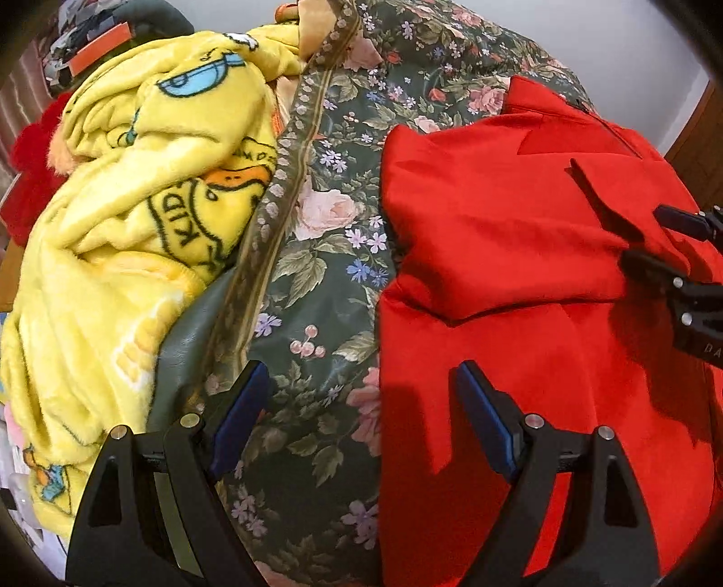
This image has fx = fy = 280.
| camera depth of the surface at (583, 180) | 15 centimetres |
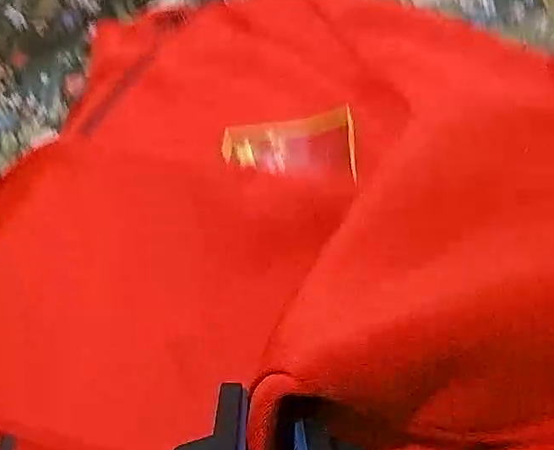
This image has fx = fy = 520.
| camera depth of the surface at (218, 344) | 17 centimetres |
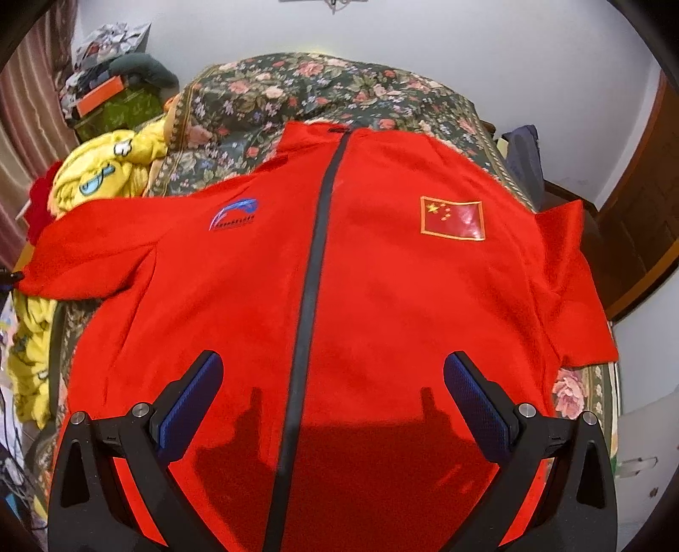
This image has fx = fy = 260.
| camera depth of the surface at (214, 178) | 42 centimetres |
